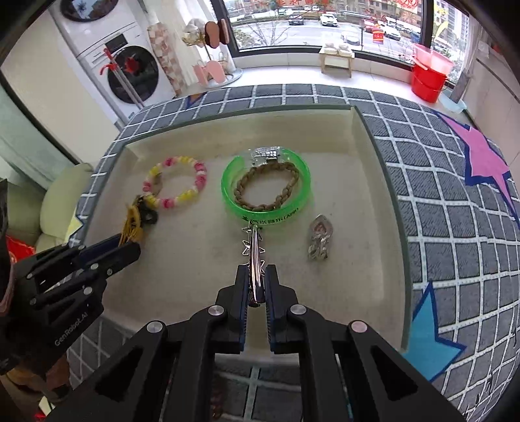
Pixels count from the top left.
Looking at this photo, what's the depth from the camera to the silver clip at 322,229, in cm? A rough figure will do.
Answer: 14 cm
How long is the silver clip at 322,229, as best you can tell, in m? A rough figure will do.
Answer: 0.03 m
